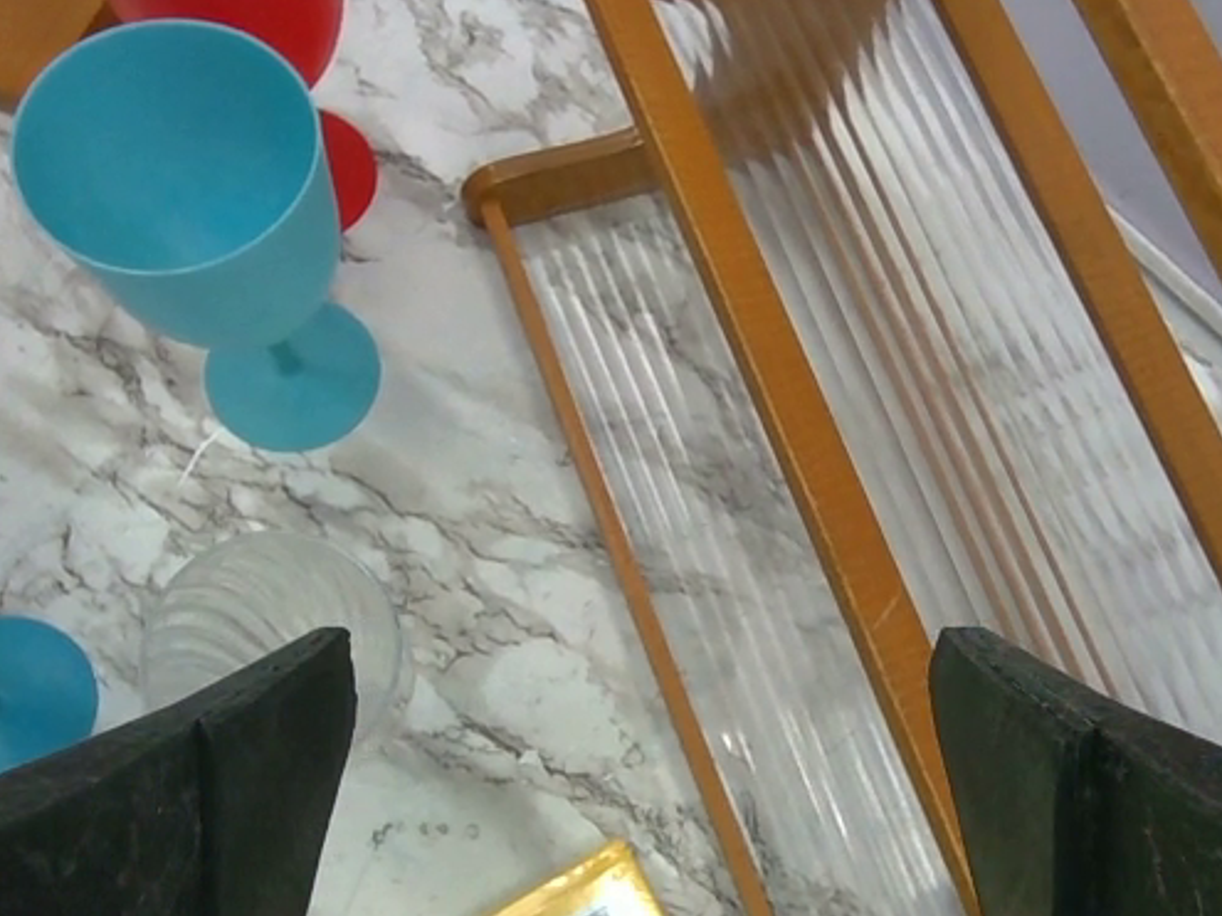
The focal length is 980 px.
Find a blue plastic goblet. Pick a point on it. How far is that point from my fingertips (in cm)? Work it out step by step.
Where the fingertips would meet: at (643, 645), depth ≈ 14.9 cm
Blue plastic goblet: at (171, 156), depth ≈ 31.2 cm
Ahead = object depth - fingertip depth = 31.2 - 14.9 = 16.3 cm
Right of the fingertips ≈ -16.1 cm
Down from the fingertips ≈ -13.8 cm
Distance = √(ahead² + right² + down²) = √(16.3² + (-16.1)² + (-13.8)²) = 26.7 cm
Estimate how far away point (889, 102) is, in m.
0.503
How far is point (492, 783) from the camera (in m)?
0.403
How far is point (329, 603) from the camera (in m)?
0.211
